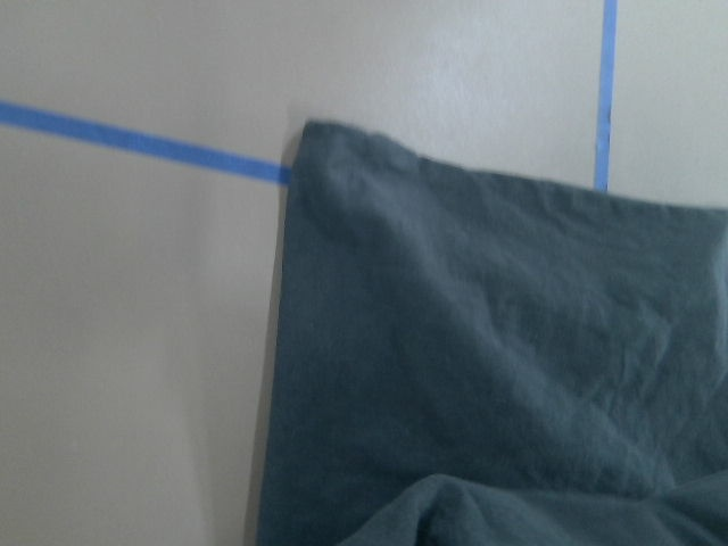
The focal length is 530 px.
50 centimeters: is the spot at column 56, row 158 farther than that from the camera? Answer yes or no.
No
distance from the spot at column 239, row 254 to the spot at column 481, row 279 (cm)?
About 13 centimeters
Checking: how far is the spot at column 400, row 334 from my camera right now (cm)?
About 28 centimeters
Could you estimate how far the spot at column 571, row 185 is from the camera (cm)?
About 32 centimeters
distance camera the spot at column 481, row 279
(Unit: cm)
About 29 centimeters
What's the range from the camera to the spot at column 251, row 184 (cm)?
About 26 centimeters
